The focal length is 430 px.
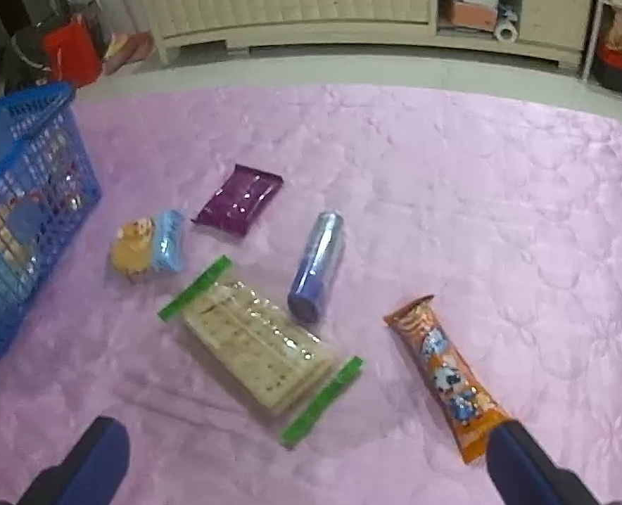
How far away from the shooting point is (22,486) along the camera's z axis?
0.214 m

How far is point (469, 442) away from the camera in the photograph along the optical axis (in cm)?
20.6

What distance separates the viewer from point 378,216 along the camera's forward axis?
33.3 cm

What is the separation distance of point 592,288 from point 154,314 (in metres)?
0.321

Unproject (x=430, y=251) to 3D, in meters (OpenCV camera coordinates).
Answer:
(0.086, -0.002, 0.305)

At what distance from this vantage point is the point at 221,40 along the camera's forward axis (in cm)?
166.6

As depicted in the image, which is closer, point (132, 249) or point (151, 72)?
point (132, 249)

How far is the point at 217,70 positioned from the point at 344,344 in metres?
1.500

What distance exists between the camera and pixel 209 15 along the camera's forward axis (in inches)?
56.93

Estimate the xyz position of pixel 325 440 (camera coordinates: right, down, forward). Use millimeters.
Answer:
(8, 105, 225)

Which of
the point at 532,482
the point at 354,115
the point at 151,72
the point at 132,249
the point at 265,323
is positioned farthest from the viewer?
the point at 151,72

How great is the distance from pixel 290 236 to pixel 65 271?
205mm

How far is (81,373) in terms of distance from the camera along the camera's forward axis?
0.887 feet

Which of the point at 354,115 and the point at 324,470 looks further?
the point at 354,115

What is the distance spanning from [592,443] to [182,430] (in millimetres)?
248

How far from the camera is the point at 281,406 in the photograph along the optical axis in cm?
23.5

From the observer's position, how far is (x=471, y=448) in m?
0.205

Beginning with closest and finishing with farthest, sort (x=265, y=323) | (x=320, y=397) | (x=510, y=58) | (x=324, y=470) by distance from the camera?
(x=324, y=470), (x=320, y=397), (x=265, y=323), (x=510, y=58)

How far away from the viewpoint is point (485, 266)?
0.953ft

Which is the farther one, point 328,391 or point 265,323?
point 265,323

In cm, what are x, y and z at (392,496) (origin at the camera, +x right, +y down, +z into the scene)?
(4.4, 12.7, 19.8)

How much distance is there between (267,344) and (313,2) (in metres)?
1.456

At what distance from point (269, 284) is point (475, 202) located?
0.582ft
